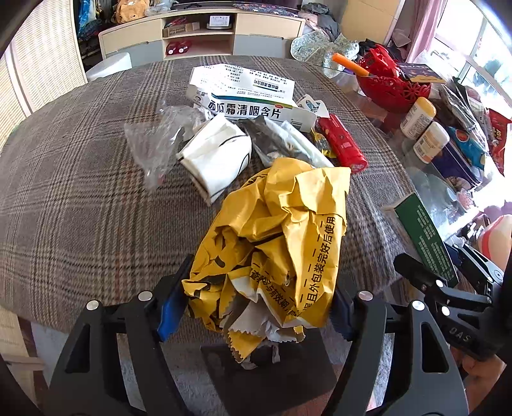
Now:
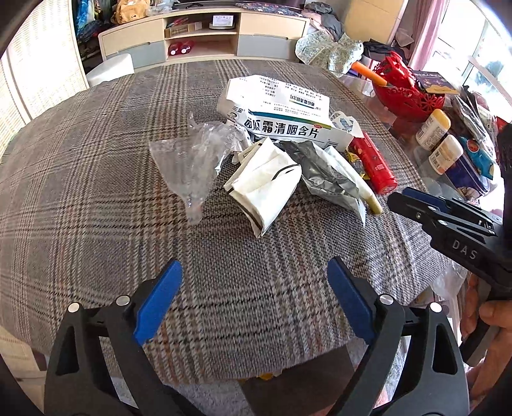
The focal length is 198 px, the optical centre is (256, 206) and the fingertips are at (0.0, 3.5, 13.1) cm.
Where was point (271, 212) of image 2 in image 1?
[218, 178]
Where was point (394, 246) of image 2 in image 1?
[362, 225]
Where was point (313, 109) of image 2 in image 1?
[276, 92]
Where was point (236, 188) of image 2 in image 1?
[186, 155]
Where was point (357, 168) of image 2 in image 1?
[323, 146]
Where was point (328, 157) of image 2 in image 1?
[280, 130]
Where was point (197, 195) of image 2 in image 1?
[157, 167]
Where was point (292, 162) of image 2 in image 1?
[241, 133]
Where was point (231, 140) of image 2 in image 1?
[193, 120]
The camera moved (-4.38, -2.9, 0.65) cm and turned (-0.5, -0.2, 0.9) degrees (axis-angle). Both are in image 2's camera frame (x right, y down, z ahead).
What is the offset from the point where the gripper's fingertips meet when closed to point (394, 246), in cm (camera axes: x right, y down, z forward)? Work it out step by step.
Same point in image 1: (362, 225)
Lens distortion: too large to triangulate
Depth by eye ≈ 18.2 cm
Right of the camera ≈ 15.7 cm
Down from the camera ≈ 4.6 cm
Offset = (right, down, depth) - fingertips = (15.7, 4.6, 18.2) - (0.0, 3.5, 13.1) = (15.7, 1.1, 5.1) cm
If I closed now, would that point be between the fingertips? no
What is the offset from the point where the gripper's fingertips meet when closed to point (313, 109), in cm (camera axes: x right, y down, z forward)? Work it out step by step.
Same point in image 1: (276, 92)
Lens distortion: too large to triangulate
Depth by eye ≈ 20.9 cm
Right of the camera ≈ 6.8 cm
Down from the camera ≈ -11.6 cm
Offset = (right, down, depth) - fingertips = (6.8, -11.6, 20.9) - (0.0, 3.5, 13.1) = (6.8, -15.1, 7.8) cm
If I closed now, would that point be between the fingertips? no
